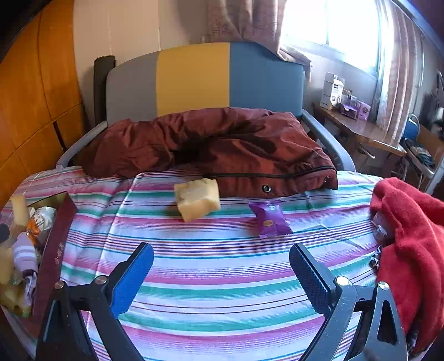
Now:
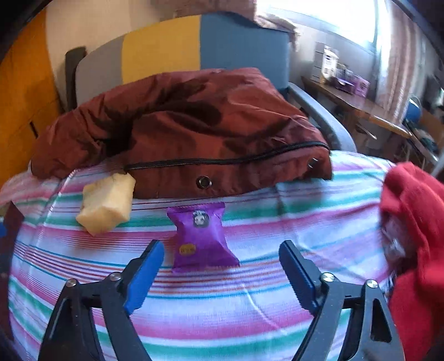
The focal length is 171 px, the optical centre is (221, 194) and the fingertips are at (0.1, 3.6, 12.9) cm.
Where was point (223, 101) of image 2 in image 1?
[277, 139]
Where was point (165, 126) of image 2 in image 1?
[239, 150]
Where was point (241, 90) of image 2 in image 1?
[286, 131]
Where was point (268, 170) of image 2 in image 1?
[302, 183]
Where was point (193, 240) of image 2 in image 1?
[271, 218]
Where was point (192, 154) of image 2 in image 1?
[258, 170]
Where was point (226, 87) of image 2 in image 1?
[277, 128]
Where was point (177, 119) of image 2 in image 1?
[246, 146]
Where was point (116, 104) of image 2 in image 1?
[195, 126]
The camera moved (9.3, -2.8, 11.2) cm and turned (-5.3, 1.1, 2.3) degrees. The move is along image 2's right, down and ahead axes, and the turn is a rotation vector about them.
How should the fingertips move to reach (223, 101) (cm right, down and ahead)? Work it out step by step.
Match in image 1: (277, 139)
Lens distortion: too large to triangulate
Depth by eye ≈ 17.6 cm
Right of the camera ≈ 0.3 cm
Down from the camera ≈ -10.7 cm
From the fingertips = (right, down, depth) - fingertips = (0.3, -10.7, 17.6) - (0.1, 3.6, 12.9) = (0.2, -14.3, 4.7) cm
Would the fingertips close on that exact spot? no
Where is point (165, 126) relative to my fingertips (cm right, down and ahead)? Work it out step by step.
Match in image 1: (239, 150)
Lens distortion: too large to triangulate
Depth by eye ≈ 19.2 cm
Right of the camera ≈ -6.9 cm
Down from the camera ≈ -8.5 cm
From the fingertips = (right, down, depth) - fingertips = (-6.9, -8.5, 19.2) - (0.1, 3.6, 12.9) = (-7.0, -12.1, 6.3) cm
Would the fingertips close on that exact spot? no
